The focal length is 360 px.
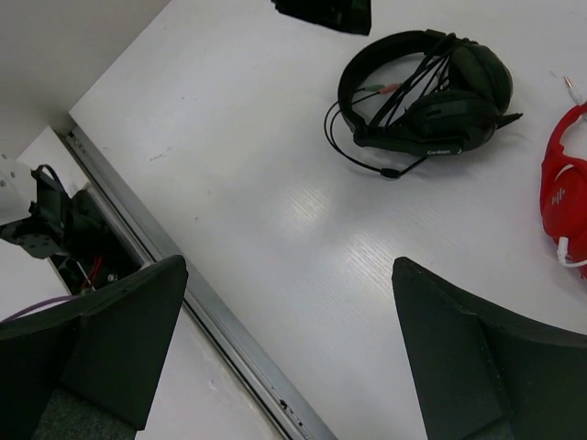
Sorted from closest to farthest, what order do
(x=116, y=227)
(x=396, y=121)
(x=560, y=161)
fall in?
(x=560, y=161) < (x=396, y=121) < (x=116, y=227)

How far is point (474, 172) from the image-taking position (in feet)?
1.288

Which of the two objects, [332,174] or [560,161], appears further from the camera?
[332,174]

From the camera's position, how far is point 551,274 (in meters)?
0.337

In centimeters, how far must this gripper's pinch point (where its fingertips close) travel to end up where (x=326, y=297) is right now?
26.4

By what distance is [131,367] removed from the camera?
0.103 metres

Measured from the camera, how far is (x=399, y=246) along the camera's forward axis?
39.4 cm

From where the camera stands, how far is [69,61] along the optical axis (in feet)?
2.071

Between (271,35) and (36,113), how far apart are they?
17.70 inches

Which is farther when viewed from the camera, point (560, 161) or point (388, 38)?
point (388, 38)

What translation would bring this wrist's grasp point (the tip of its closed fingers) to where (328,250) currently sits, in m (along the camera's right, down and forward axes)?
(0.037, 0.020, 0.270)

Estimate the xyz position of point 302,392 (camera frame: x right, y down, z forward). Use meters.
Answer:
(0.001, 0.185, 0.378)

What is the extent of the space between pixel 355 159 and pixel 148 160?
33.1 centimetres

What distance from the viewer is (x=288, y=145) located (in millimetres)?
486

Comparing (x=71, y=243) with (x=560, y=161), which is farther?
(x=71, y=243)

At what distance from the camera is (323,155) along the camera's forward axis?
46.3cm

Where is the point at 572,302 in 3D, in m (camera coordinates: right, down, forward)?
(0.248, 0.077, 0.325)

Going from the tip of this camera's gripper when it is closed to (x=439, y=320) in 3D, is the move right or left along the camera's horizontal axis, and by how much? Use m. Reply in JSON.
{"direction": "right", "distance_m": 0.044}

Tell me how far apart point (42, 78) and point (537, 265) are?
78.5cm

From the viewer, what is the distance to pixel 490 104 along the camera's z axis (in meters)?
0.346

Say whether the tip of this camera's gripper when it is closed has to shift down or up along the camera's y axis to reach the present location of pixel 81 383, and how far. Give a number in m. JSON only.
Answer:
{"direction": "down", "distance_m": 0.018}

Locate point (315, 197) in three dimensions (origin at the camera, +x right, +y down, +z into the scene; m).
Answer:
(0.017, -0.025, 0.447)

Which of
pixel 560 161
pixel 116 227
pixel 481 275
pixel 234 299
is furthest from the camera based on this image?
pixel 116 227

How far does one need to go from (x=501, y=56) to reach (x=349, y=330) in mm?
368

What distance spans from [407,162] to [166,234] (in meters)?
0.338

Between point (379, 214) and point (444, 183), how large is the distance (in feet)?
0.260

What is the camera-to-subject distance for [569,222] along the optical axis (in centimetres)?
29.5
